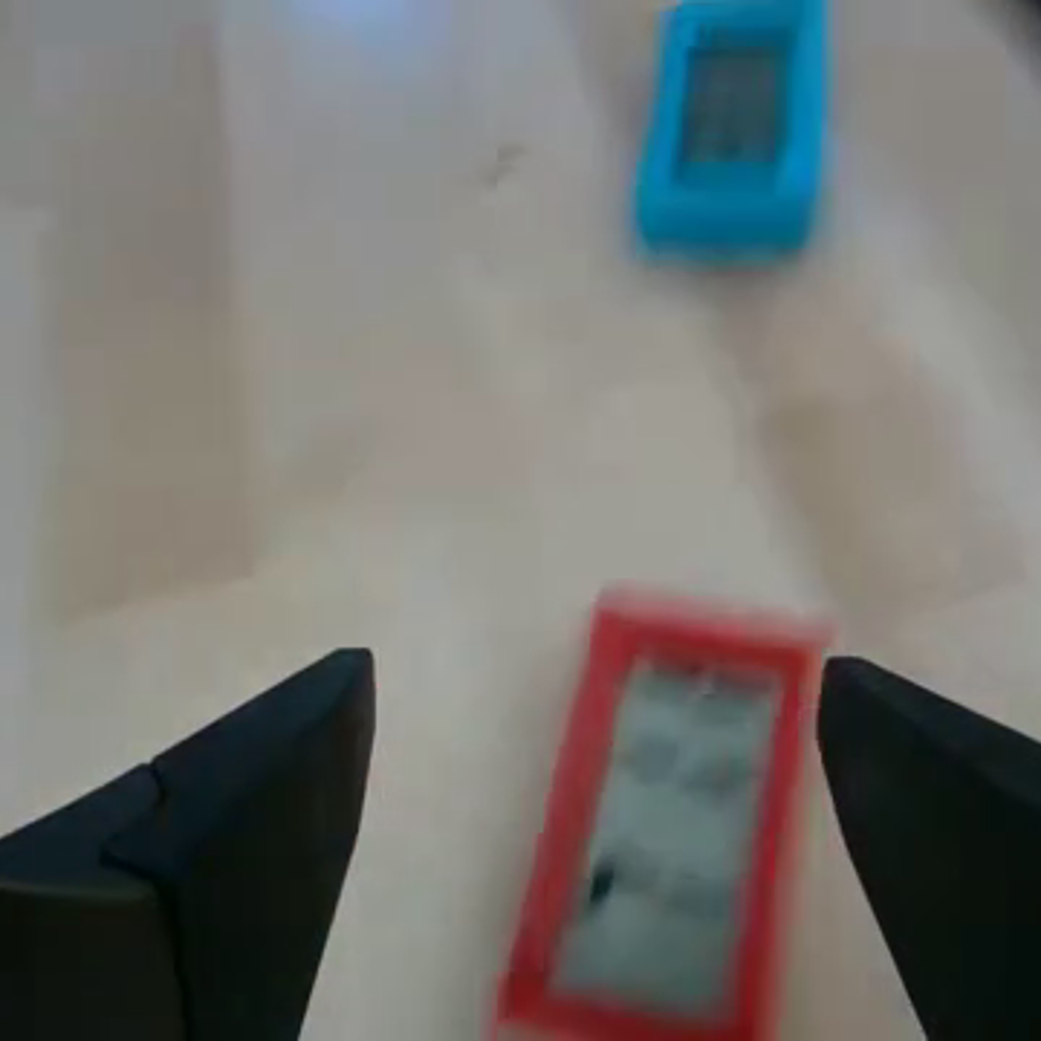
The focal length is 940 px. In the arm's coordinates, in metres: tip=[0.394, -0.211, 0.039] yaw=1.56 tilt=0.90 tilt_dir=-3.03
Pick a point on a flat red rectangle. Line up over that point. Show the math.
Flat red rectangle: pixel (672, 825)
Spot straight below the gripper: (612, 793)
Gap right in the image ≈ 0.008 m
Gap up in the image ≈ -0.005 m
Image right, in the arm's axes = (cos(yaw), sin(yaw)) = (cos(1.56), sin(1.56)) = (0.011, 1.000)
Image up, in the arm's axes = (-sin(yaw), cos(yaw)) = (-1.000, 0.011)
Move = gap right × image right + gap up × image up = 0.008 × (0.011, 1.000) + (-0.005) × (-1.000, 0.011) = (0.005, 0.008) m
New position = tip + move = (0.394, -0.211) + (0.005, 0.008) = (0.399, -0.203) m
Distance to move = √(0.005² + 0.008²) = 0.009 m
Already lined up (within 0.02 m)? 0.009 < 0.02, so yes
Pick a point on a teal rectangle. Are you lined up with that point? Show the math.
Teal rectangle: pixel (735, 125)
Spot straight below the gripper: (612, 793)
Gap right in the image ≈ 0.035 m
Gap up in the image ≈ 0.140 m
Image right, in the arm's axes = (cos(yaw), sin(yaw)) = (cos(1.56), sin(1.56)) = (0.011, 1.000)
Image up, in the arm's axes = (-sin(yaw), cos(yaw)) = (-1.000, 0.011)
Move = gap right × image right + gap up × image up = 0.035 × (0.011, 1.000) + 0.140 × (-1.000, 0.011) = (-0.140, 0.037) m
New position = tip + move = (0.394, -0.211) + (-0.140, 0.037) = (0.254, -0.174) m
Distance to move = √((-0.140)² + 0.037²) = 0.145 m
Lined up (within 0.02 m)? 0.145 ≥ 0.02, so no
